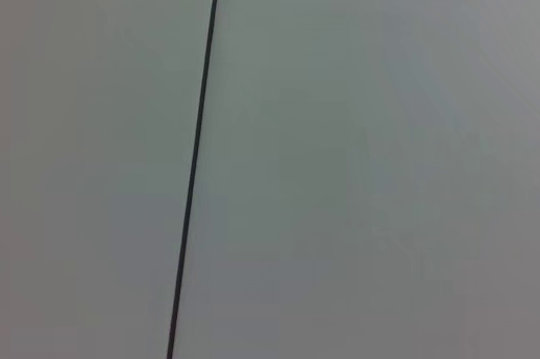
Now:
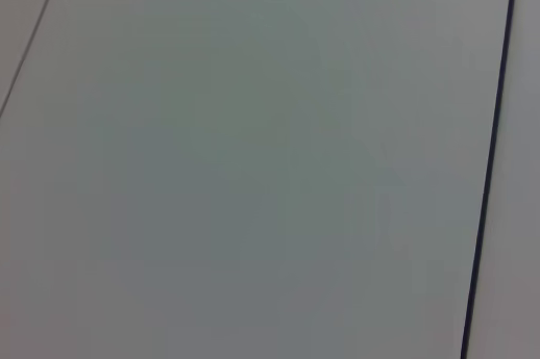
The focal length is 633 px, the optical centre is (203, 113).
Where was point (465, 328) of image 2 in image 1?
[168, 323]
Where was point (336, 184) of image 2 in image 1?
[53, 202]
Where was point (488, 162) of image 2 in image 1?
[189, 173]
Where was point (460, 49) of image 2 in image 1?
[166, 73]
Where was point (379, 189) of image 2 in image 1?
[94, 204]
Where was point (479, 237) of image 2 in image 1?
[181, 240]
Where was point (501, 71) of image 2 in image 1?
[201, 92]
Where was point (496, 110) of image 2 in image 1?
[197, 127]
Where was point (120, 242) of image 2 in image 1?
out of view
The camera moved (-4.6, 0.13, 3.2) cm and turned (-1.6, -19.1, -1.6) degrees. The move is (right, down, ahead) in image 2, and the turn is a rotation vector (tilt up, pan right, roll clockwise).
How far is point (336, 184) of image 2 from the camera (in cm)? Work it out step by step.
Match in image 1: (53, 202)
Lens distortion: small
With the camera's turn undone = (53, 202) rotated by (1.6, 19.1, 1.6) degrees = (265, 181)
Parallax in x = 265 - 336 = -71 px
Pixels from centre = 265 - 203 = 62 px
Depth = (focal length · move right - pixels from centre · move ahead) / parallax = (633 · (-4.6) - 62 · 3.2) / (-71) = (-2911.8 - 198.4) / (-71) = -3110.2 / (-71) = 43.8 cm
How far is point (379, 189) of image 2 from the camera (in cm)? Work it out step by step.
Match in image 1: (94, 204)
Lens distortion: small
With the camera's turn undone = (94, 204) rotated by (1.6, 19.1, 1.6) degrees = (305, 186)
Parallax in x = 305 - 379 = -74 px
Pixels from centre = 305 - 203 = 102 px
Depth = (focal length · move right - pixels from centre · move ahead) / parallax = (633 · (-4.6) - 102 · 3.2) / (-74) = (-2911.8 - 326.4) / (-74) = -3238.2 / (-74) = 43.8 cm
